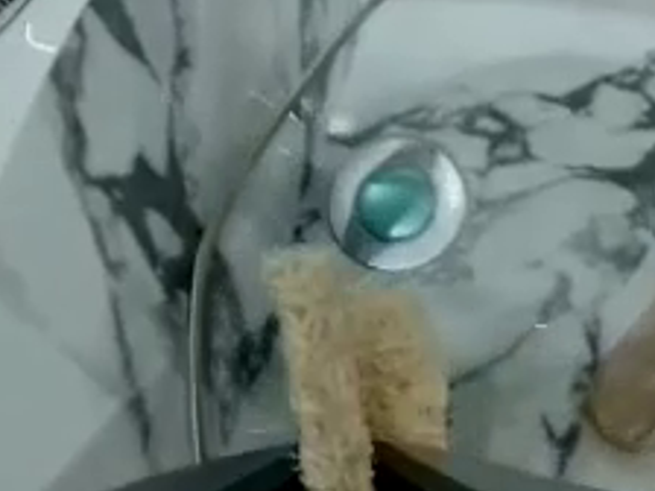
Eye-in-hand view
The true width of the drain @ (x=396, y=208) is 5.8 cm.
